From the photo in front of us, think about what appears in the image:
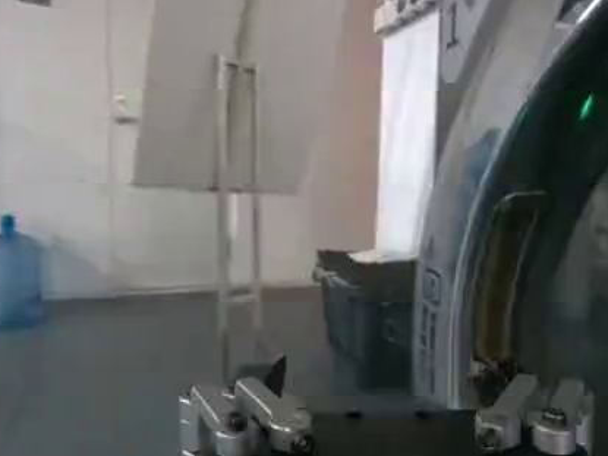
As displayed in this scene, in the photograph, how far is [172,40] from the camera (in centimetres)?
93.8

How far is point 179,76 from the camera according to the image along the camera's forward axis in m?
0.966

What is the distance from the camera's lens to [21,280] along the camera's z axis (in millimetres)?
1168

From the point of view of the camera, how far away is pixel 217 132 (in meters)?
1.025
